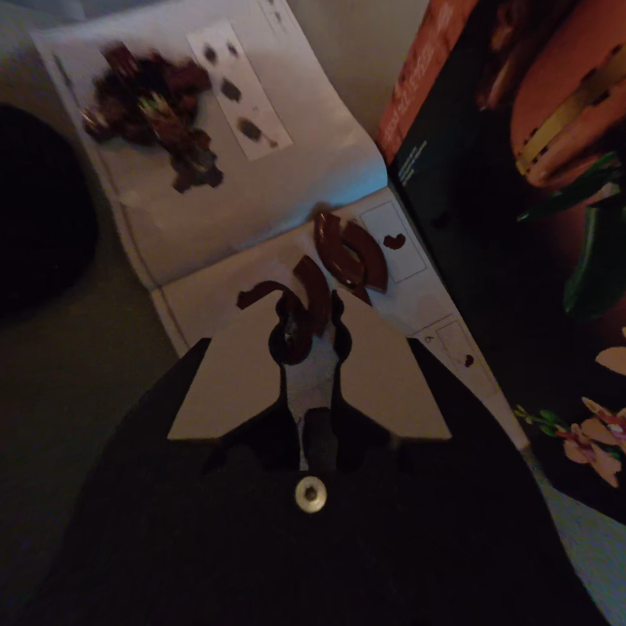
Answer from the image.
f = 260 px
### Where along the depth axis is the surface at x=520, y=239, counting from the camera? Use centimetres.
12 cm

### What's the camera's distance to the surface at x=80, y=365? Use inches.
6 in

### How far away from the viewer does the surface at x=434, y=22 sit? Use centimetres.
12 cm

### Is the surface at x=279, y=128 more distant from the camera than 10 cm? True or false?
True

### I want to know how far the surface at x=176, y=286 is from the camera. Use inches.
7 in

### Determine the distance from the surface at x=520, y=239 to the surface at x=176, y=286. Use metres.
0.19 m

